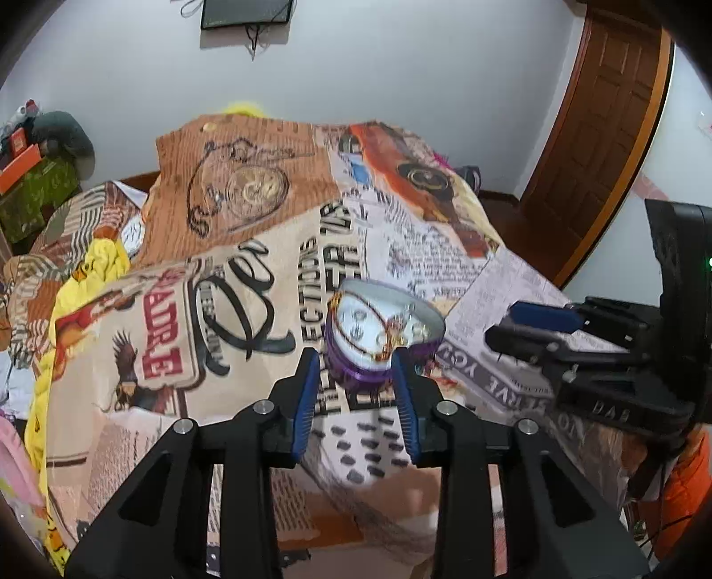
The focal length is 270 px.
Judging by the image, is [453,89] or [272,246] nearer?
[272,246]

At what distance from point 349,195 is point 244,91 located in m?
1.07

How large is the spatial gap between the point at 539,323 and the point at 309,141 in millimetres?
673

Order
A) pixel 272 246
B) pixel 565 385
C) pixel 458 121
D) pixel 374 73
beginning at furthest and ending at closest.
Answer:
pixel 458 121, pixel 374 73, pixel 272 246, pixel 565 385

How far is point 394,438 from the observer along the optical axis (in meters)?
0.17

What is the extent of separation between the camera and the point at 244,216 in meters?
0.46

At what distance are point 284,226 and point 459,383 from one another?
0.926 ft

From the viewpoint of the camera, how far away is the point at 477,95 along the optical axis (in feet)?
4.08

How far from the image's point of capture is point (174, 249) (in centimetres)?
41.4

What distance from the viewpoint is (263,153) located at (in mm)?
509

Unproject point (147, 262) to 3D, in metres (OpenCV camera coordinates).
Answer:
(-0.381, -0.044, 0.390)

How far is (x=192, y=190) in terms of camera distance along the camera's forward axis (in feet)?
1.45

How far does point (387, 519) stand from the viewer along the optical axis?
11.2 cm

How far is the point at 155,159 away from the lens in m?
1.02

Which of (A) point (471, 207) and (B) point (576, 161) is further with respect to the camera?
(B) point (576, 161)

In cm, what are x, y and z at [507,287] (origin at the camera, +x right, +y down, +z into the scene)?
(19.5, 0.0, 31.8)

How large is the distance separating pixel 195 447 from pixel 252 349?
0.17 metres
